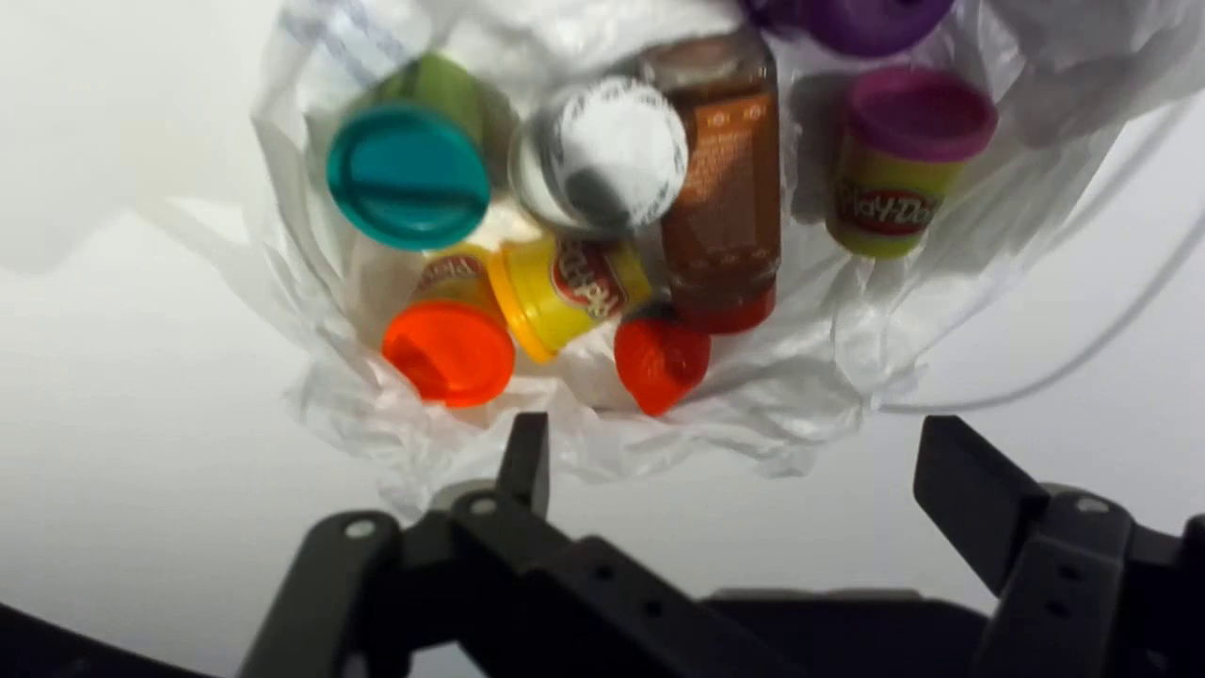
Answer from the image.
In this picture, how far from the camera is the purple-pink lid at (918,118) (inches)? Along the camera's viewing axis, the purple-pink lid at (918,118) is 9.2 inches out.
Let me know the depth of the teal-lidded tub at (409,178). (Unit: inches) The distance between the lens and the teal-lidded tub at (409,178) is 8.8 inches.
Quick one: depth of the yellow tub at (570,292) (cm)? The yellow tub at (570,292) lies at roughly 26.7 centimetres from the camera.
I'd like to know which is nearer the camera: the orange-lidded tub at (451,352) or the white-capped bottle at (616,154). Between the orange-lidded tub at (451,352) and the white-capped bottle at (616,154), the lens is nearest to the white-capped bottle.
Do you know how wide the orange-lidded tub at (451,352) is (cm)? The orange-lidded tub at (451,352) is roughly 4.7 centimetres across.
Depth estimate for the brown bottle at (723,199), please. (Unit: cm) Seen from the camera, the brown bottle at (723,199) lies at a depth of 23.2 centimetres.
